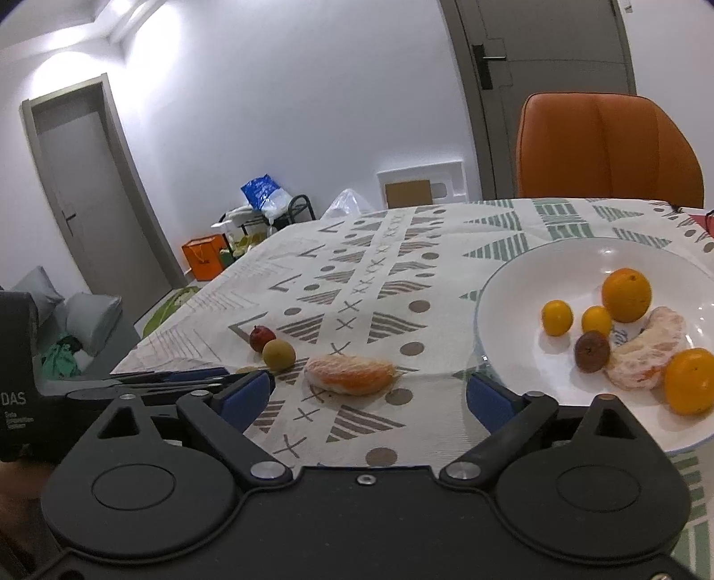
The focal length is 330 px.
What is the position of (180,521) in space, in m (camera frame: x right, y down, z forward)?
(-0.030, 0.036, 0.038)

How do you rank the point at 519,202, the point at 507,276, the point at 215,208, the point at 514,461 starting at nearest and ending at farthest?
1. the point at 514,461
2. the point at 507,276
3. the point at 519,202
4. the point at 215,208

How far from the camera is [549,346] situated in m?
0.20

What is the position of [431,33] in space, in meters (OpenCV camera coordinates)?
(0.303, -1.224, 1.181)

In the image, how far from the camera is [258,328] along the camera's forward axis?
29.2 cm

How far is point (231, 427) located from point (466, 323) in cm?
20.9

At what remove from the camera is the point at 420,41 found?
1224 mm

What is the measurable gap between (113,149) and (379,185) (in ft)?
7.13

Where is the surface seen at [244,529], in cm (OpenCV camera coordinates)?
(-1.9, 3.7, 4.0)

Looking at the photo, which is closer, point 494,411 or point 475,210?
point 494,411

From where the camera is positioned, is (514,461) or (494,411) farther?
(494,411)

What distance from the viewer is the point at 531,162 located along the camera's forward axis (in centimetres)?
54.3

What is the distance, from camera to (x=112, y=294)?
79.57 inches

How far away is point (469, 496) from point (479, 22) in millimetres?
1712

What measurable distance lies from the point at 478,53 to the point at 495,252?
1.41 m

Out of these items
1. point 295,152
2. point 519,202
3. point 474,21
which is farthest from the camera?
point 295,152

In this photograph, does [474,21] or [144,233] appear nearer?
[474,21]

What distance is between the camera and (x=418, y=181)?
160.9 centimetres

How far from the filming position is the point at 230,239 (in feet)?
6.69

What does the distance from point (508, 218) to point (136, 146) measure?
110.68 inches

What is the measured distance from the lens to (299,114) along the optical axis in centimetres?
163.3

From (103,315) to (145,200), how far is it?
1422mm

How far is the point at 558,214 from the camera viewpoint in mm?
370
